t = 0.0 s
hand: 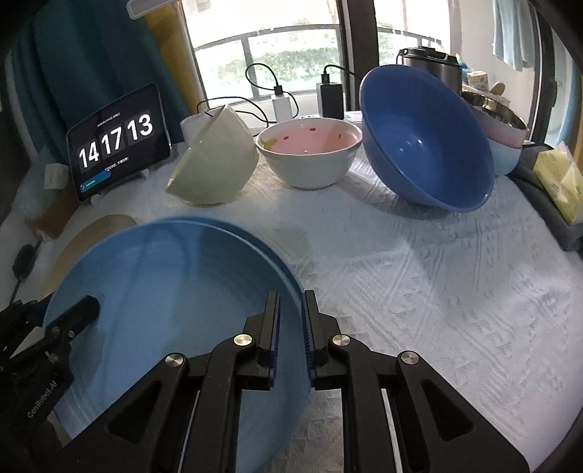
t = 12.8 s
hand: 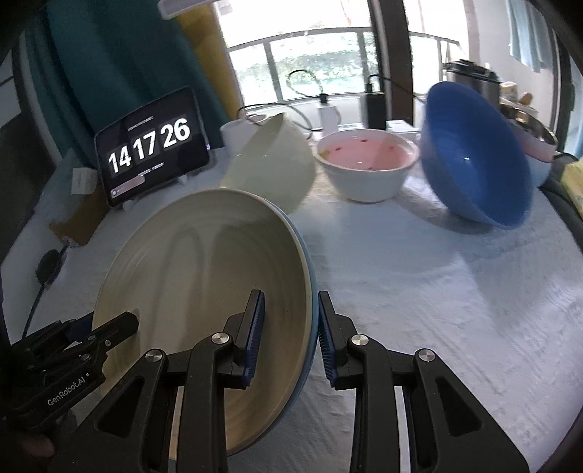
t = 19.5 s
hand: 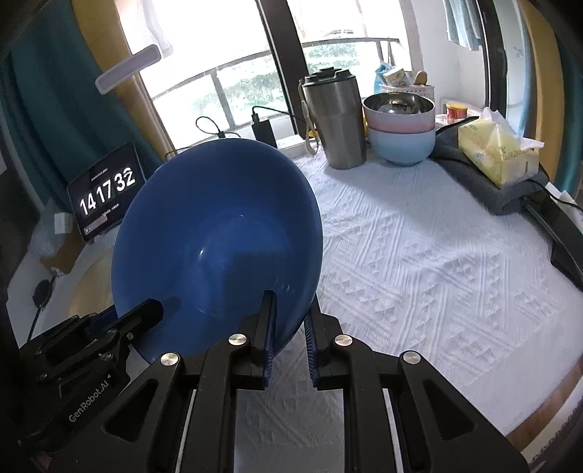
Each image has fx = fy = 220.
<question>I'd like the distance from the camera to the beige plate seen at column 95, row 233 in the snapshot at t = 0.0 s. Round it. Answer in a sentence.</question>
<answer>The camera is 22 centimeters from the beige plate seen at column 95, row 233 in the snapshot at t = 0.0 s.</answer>
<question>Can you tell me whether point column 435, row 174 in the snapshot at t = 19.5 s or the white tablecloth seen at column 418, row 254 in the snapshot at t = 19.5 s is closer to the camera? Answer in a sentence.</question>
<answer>The white tablecloth seen at column 418, row 254 in the snapshot at t = 19.5 s is closer.</answer>
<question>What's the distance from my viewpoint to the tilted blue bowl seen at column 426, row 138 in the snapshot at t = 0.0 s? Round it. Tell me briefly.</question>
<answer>Depth: 21 centimeters.</answer>
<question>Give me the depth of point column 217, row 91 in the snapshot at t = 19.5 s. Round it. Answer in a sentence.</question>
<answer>It's about 156 centimeters away.</answer>
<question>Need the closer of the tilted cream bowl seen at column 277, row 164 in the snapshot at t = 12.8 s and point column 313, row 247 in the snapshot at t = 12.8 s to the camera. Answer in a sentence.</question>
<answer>The closer one is the tilted cream bowl seen at column 277, row 164 in the snapshot at t = 12.8 s.</answer>
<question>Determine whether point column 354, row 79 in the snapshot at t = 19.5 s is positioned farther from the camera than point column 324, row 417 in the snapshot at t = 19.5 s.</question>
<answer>yes</answer>
